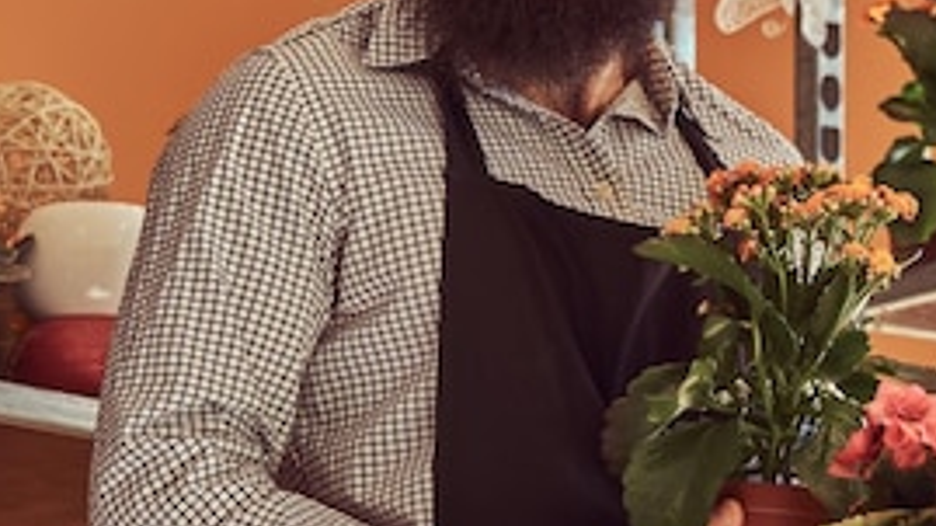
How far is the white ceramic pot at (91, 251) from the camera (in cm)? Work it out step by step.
Opposite edges: (22, 232), (141, 232)
Real size ≈ 11.7 cm
Size in pixels = 141 − 22 = 119 px
Focal length ≈ 2670 px
Distance from the camera = focal length × real size ÷ size in pixels = 2670 × 11.7 ÷ 119 = 262.5 cm
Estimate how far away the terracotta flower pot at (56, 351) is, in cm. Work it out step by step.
Opposite edges: (10, 357), (109, 357)
Real size ≈ 9.4 cm
Size in pixels = 109 − 10 = 99 px
Distance from the camera = focal length × real size ÷ size in pixels = 2670 × 9.4 ÷ 99 = 253.5 cm
